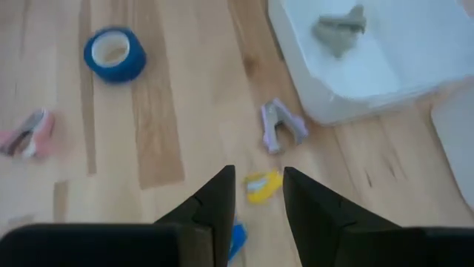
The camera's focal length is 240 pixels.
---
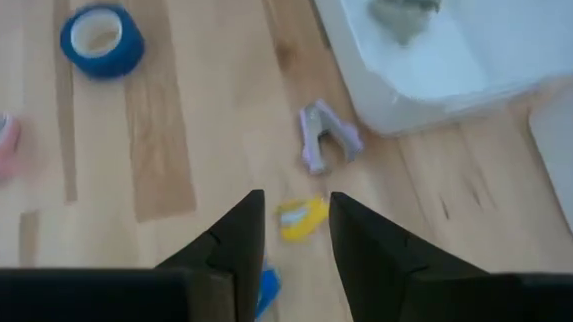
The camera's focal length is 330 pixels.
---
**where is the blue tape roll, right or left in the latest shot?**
left

